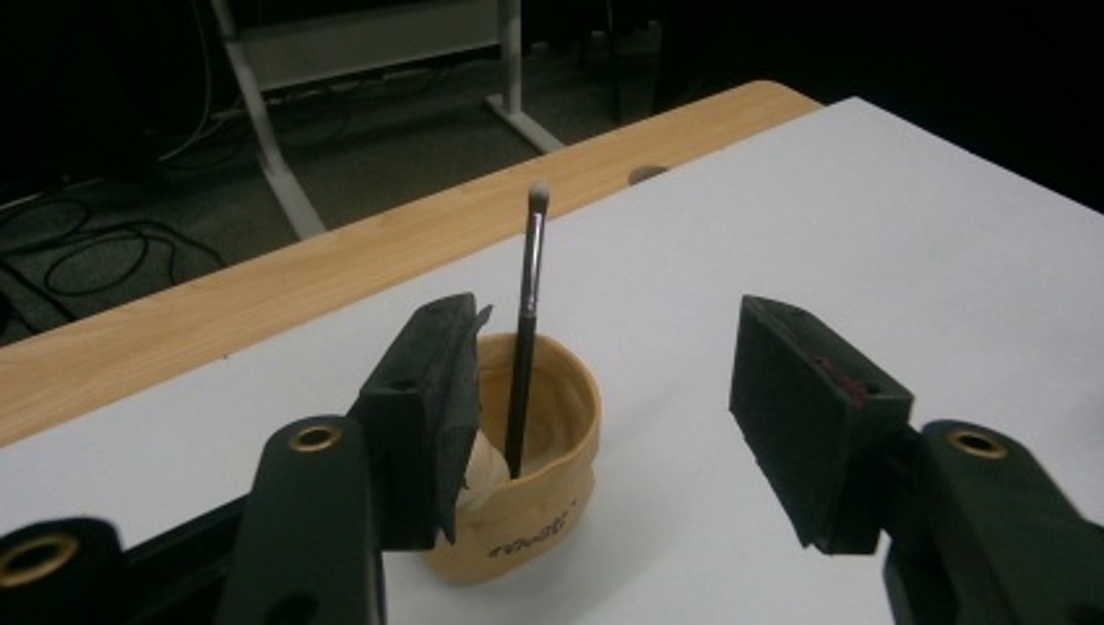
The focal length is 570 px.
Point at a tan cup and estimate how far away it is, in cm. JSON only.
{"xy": [519, 514], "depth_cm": 20.2}
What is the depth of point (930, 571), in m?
0.065
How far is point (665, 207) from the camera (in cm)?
42.6
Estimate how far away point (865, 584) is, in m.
0.245
